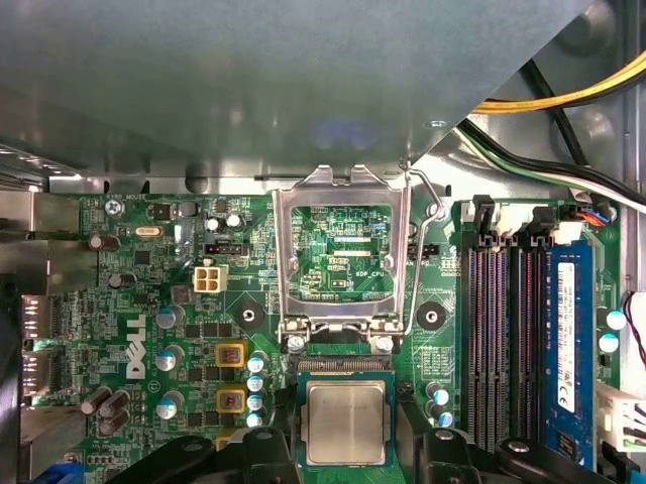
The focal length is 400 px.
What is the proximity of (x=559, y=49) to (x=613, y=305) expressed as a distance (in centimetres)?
11.5

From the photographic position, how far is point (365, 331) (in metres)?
0.160

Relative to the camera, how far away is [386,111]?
90 millimetres

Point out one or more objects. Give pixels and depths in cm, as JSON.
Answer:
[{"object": "socket", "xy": [343, 365], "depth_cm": 15.7}]

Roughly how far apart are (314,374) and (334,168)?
3.12 inches

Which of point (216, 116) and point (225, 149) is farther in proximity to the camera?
point (225, 149)

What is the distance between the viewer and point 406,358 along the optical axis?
0.541 ft

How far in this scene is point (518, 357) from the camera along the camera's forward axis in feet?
0.522

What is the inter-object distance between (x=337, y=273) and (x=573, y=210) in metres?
0.099

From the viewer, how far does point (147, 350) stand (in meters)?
0.163

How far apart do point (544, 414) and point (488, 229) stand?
0.078 metres

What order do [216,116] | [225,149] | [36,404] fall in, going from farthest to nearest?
[36,404] → [225,149] → [216,116]

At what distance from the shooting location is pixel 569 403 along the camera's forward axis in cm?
14.2

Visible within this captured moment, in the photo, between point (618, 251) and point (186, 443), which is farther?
point (618, 251)

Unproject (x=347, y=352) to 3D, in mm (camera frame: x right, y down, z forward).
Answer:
(10, 43, 163)

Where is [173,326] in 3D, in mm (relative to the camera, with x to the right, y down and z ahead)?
(-59, 31, 157)

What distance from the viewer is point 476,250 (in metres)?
0.162

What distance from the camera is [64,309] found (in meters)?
0.163
